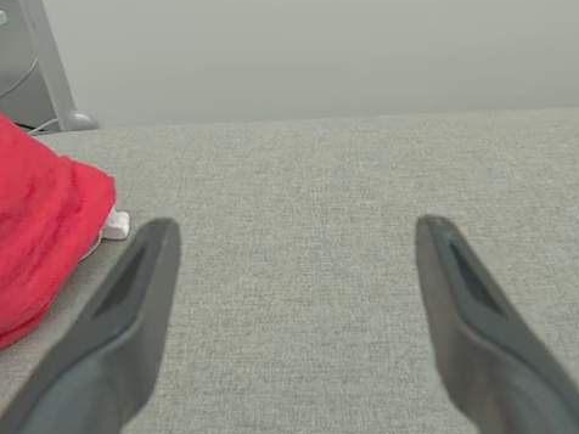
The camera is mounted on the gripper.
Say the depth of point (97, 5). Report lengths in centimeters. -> 64.8 cm.
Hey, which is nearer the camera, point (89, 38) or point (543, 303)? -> Point (543, 303).
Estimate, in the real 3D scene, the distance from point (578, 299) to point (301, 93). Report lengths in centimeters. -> 47.6 cm.
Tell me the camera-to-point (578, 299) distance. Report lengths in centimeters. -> 28.6 cm.
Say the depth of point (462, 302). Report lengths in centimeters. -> 8.7 cm.
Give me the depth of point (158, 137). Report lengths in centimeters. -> 45.8 cm.
